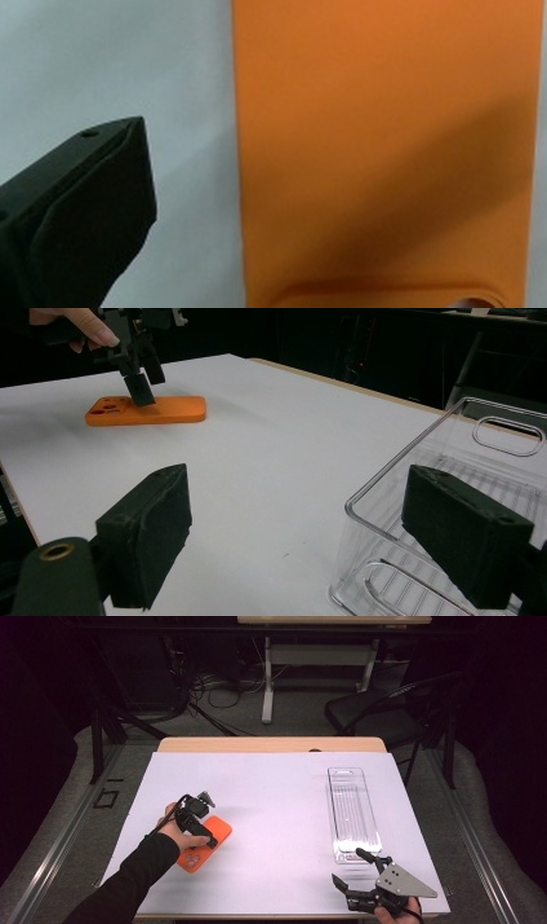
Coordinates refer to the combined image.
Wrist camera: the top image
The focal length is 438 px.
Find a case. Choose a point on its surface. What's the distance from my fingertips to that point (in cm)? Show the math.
Where the fingertips would meet: pixel (376, 141), depth ≈ 11.2 cm
Case: pixel (391, 93), depth ≈ 10.8 cm
Ahead = object depth - fingertip depth = 10.8 - 11.2 = -0.4 cm
Right of the fingertips ≈ 0.3 cm
Down from the fingertips ≈ -1.2 cm
Straight-line distance = √(ahead² + right² + down²) = √((-0.4)² + 0.3² + (-1.2)²) = 1.3 cm
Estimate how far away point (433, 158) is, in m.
0.111
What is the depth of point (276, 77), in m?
0.106
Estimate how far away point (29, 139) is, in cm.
11.8
